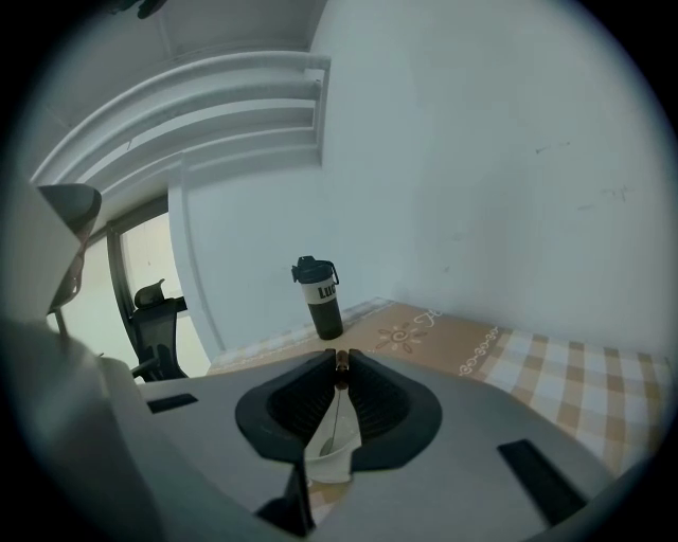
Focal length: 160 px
> Checking: how far is the black travel tumbler @ column 319, row 296 from my camera right now? Tell me briefly.
Looking through the camera, the black travel tumbler @ column 319, row 296 is about 36.1 cm away.
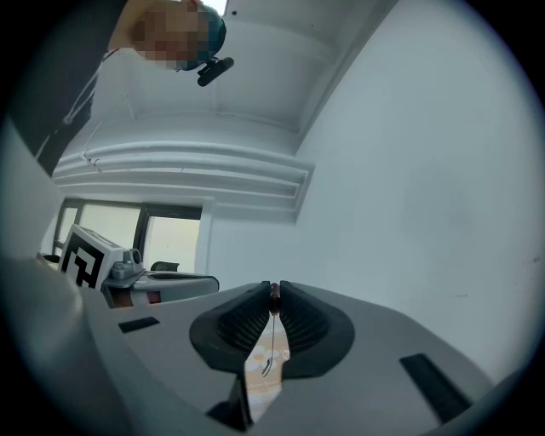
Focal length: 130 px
> Checking: how far is the spot at column 192, row 154 from my camera right now? Tell me briefly.
Looking through the camera, the spot at column 192, row 154 is about 110.0 cm away.
